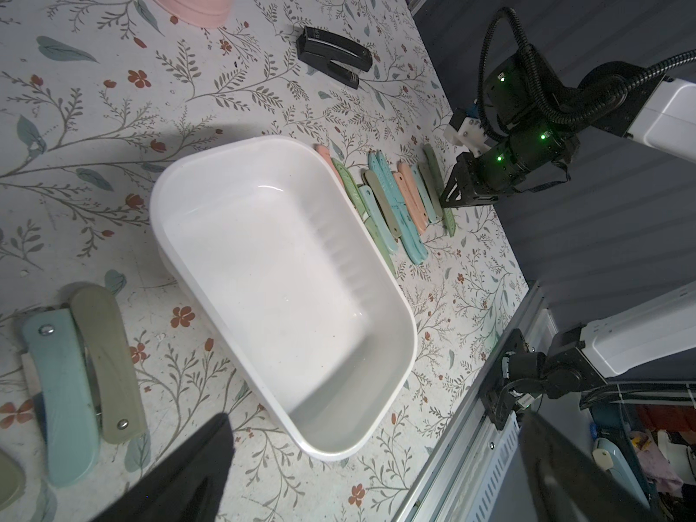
**Camera-to-point (135, 90) range?**
The depth is 27.3 cm.

**Depth of point (171, 412) from the viewer?**
Approximately 22.8 cm.

**Let me know the depth of point (395, 77).**
About 54.9 cm.

**Depth to point (428, 37), please.**
About 73.1 cm from the camera.

**Depth reading at point (659, 331)?**
Depth: 32.5 cm.

**depth from camera for point (483, 292)**
Estimated at 53.4 cm.

**Find the distance between point (395, 77) and point (171, 412).**
Best guess: 58.0 cm.

